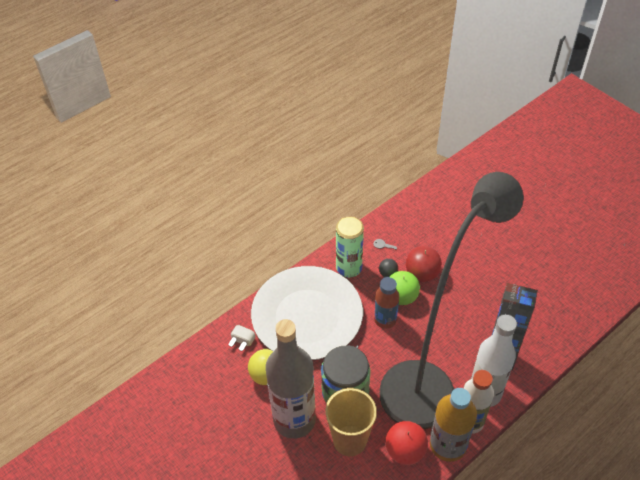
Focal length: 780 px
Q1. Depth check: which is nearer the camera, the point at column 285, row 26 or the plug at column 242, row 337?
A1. the plug at column 242, row 337

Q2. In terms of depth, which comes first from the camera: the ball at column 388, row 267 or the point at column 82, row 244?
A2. the ball at column 388, row 267

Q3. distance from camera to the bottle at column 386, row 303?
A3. 4.7 ft

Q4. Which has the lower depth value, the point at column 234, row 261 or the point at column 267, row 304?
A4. the point at column 267, row 304

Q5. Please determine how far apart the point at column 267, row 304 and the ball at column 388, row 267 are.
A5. 0.8 ft

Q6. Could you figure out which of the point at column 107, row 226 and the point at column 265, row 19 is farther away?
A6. the point at column 265, row 19

